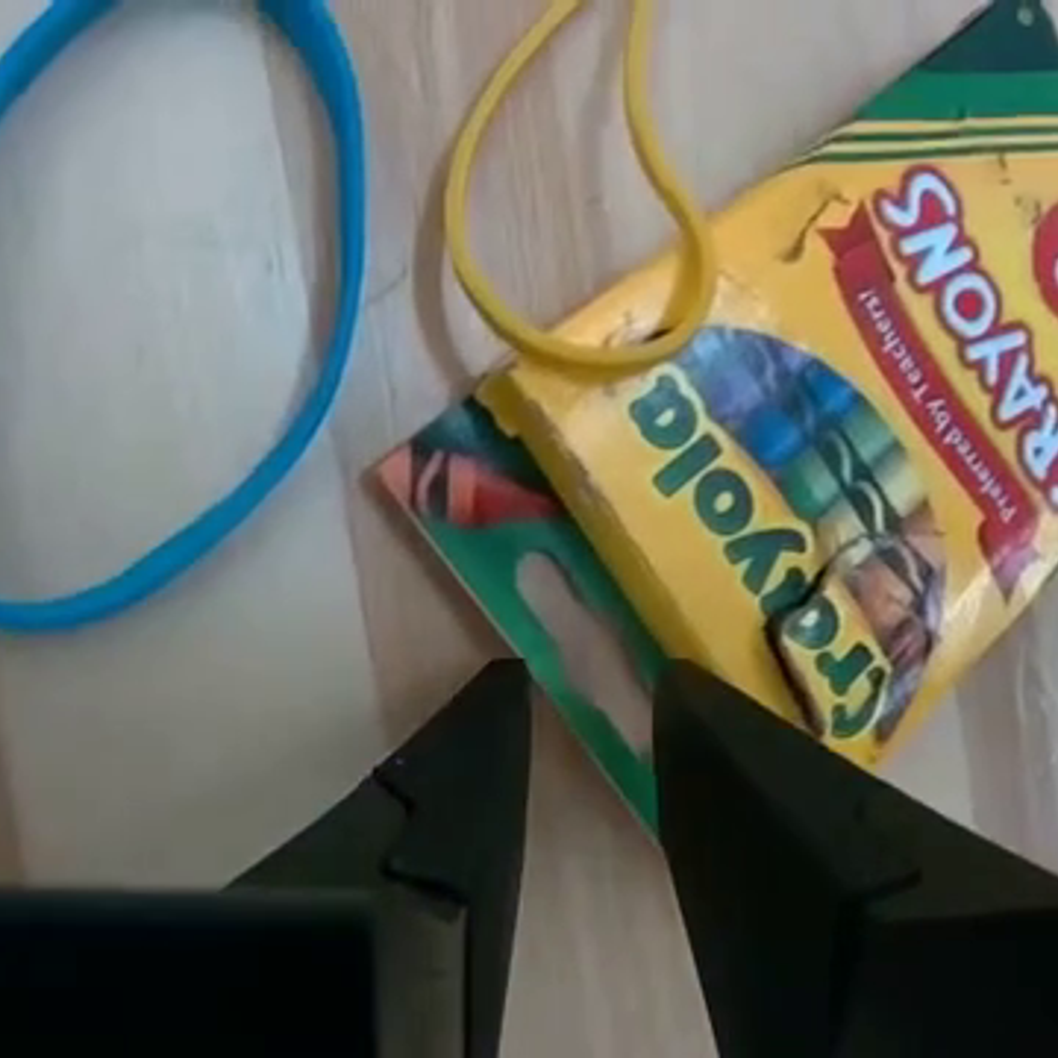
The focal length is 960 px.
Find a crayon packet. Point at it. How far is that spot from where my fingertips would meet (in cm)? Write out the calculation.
Where the fingertips would meet: pixel (593, 694), depth ≈ 10.9 cm
Crayon packet: pixel (836, 486), depth ≈ 11.1 cm
Forward = object depth - fingertip depth = 11.1 - 10.9 = 0.2 cm
Right of the fingertips ≈ 2.8 cm
Down from the fingertips ≈ -2.4 cm
Total distance = sqrt(forward^2 + right^2 + down^2) = sqrt(0.2^2 + 2.8^2 + (-2.4)^2) = 3.7 cm
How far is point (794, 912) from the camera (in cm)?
6.6
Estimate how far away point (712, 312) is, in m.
0.107
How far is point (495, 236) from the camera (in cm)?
11.2
